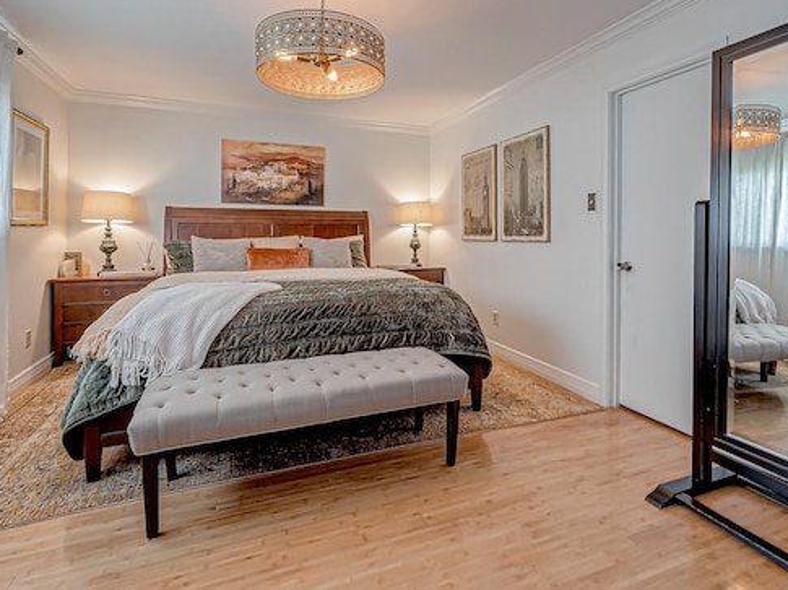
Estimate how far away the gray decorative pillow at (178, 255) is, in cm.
400.0
